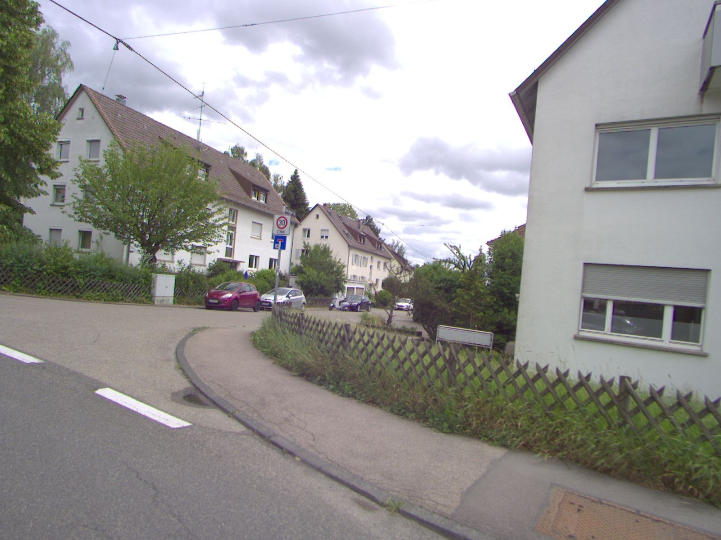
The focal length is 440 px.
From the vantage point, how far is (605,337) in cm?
956

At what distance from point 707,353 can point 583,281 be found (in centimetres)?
246

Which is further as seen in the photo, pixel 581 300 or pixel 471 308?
pixel 471 308

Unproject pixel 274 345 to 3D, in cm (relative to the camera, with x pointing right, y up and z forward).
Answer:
(-163, -137, 830)

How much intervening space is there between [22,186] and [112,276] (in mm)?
6452

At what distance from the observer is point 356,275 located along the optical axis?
2430 inches

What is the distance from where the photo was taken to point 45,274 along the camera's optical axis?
53.5 feet

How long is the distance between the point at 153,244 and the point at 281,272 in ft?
62.6

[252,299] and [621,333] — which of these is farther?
[252,299]

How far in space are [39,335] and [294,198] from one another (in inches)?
2576

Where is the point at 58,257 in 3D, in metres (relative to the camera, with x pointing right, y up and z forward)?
(-11.88, 0.49, 17.04)

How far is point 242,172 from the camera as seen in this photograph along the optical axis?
41.5 metres

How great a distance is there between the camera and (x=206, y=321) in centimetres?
1522

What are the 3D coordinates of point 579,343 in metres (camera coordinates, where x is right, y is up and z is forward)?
(4.68, -1.52, 9.71)

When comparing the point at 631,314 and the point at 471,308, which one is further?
the point at 471,308

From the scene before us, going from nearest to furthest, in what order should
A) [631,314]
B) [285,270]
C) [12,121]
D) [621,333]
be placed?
[621,333] → [631,314] → [12,121] → [285,270]

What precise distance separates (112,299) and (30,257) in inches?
130

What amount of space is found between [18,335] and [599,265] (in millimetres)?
11266

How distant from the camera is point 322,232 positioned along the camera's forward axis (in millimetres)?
59672

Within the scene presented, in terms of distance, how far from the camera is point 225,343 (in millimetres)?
9348

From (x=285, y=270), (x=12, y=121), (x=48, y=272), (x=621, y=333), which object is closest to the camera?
(x=621, y=333)

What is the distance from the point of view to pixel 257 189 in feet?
128

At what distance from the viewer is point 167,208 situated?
20.6 meters
